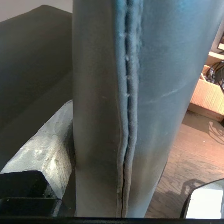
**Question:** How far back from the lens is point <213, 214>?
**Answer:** 46.2 cm

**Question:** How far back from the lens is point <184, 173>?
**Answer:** 85.2 cm

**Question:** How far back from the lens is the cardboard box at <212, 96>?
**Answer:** 90.2 cm

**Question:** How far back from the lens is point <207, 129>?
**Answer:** 103.6 cm

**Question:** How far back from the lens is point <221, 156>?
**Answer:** 92.1 cm

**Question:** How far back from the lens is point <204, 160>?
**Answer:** 90.2 cm

